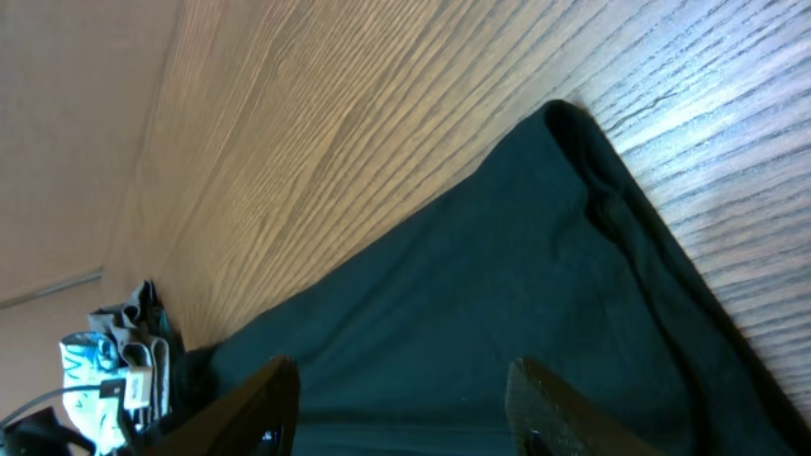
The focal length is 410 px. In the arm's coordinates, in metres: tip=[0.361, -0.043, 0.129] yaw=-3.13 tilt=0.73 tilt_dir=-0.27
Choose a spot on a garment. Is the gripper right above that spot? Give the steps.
Garment: pixel (536, 270)
Where the gripper would land: (586, 250)
Offset right in the picture: about -0.023 m
Offset up in the picture: about -0.016 m
Picture right, in the arm's axes = (cos(yaw), sin(yaw)) = (cos(-3.13), sin(-3.13)) = (-1.000, -0.012)
Picture up, in the arm's axes = (-sin(yaw), cos(yaw)) = (0.012, -1.000)
Move = offset right * picture right + offset up * picture up = -0.023 * (-1.000, -0.012) + (-0.016) * (0.012, -1.000) = (0.023, 0.016) m
New position = tip + move = (0.361, -0.043) + (0.023, 0.016) = (0.384, -0.027) m
Length of the move = sqrt(0.023^2 + 0.016^2) = 0.028 m
Lined up (within 0.02 m)? 0.028 >= 0.02, so no
